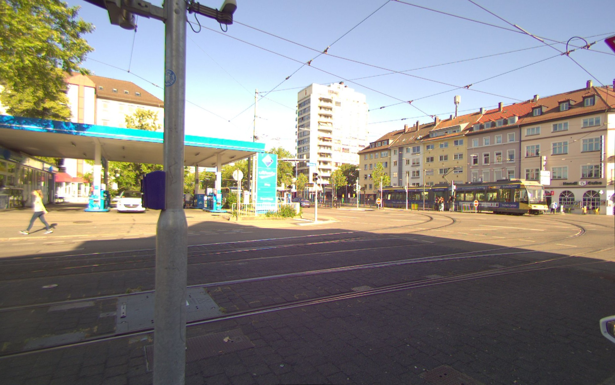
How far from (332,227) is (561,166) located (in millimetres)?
53225

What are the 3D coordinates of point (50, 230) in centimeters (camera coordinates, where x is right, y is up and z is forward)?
(-994, -131, 1207)

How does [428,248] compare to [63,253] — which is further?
[428,248]

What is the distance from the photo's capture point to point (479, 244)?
9.10m

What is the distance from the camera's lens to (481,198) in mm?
34803

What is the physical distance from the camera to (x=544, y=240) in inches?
406

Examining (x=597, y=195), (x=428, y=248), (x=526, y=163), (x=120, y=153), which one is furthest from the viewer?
(x=526, y=163)

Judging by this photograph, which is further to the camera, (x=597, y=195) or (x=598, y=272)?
(x=597, y=195)

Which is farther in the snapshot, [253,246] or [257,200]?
[257,200]

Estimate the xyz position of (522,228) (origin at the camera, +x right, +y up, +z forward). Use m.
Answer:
(9.52, -1.47, 14.13)

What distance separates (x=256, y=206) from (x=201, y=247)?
11.5 meters

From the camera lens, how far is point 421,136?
72880mm

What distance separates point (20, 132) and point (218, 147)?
1158cm

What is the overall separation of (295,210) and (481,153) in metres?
53.1

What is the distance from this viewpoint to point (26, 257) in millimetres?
6435

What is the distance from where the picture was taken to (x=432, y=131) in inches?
2795

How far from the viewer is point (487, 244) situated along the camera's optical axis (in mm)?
9298

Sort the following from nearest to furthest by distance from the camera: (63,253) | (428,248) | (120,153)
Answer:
(63,253), (428,248), (120,153)

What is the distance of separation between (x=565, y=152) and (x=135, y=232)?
5983 centimetres

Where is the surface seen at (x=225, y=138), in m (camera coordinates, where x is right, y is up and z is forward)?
(-6.11, 3.89, 22.68)

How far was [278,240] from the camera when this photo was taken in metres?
9.40

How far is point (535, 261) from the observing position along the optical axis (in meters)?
6.89

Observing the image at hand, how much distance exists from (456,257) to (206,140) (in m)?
18.9
